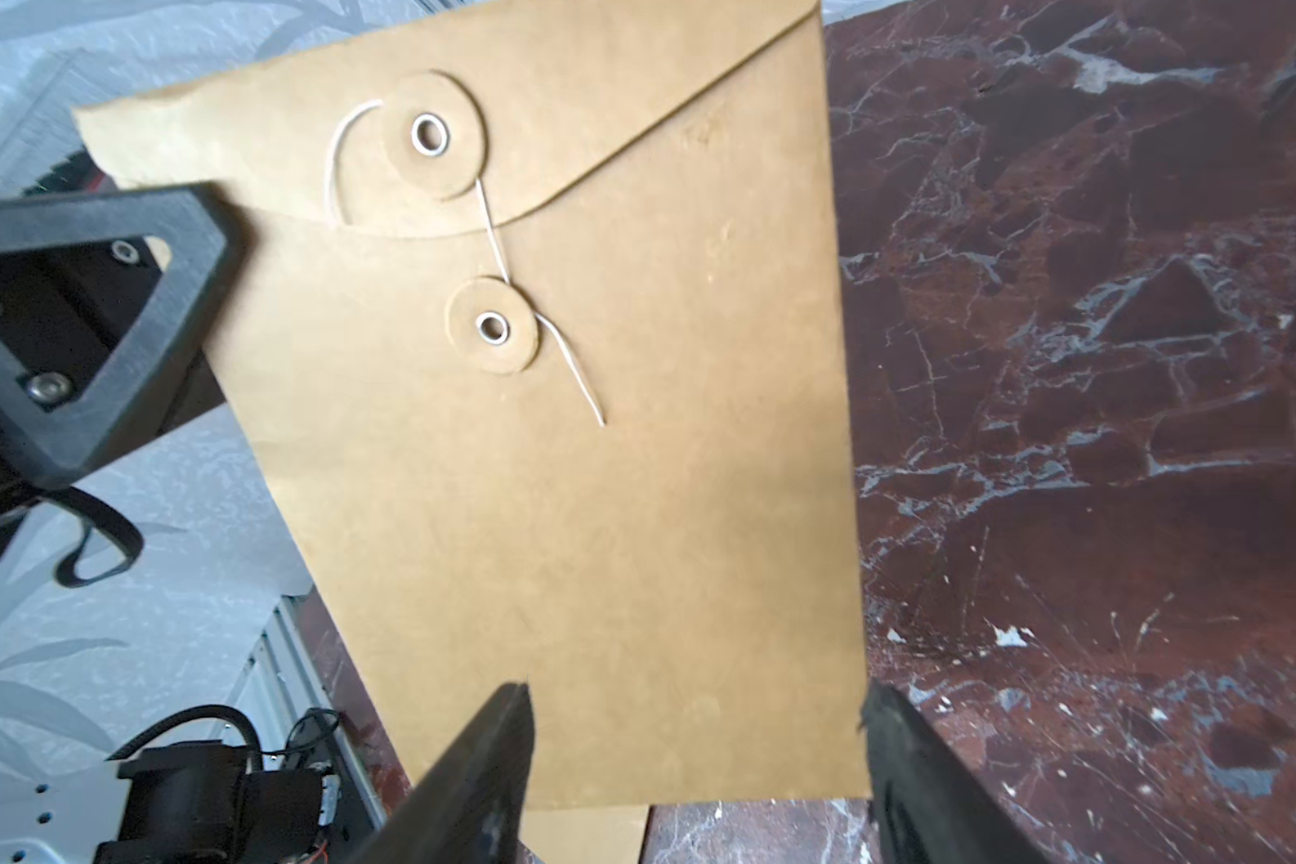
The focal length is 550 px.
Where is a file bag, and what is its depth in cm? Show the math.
Position in the image: (572, 452)
Endpoints: (443, 13), (652, 804)
Size in pixels = sqrt((652 - 443)^2 + (804 - 13)^2) = 818 px
Real size ≈ 22.6 cm
Depth = focal length * real size / size in pixels = 550 * 22.6 / 818 = 15.2 cm
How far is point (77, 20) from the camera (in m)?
0.51
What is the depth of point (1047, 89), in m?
0.33
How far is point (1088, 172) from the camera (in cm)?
29.9
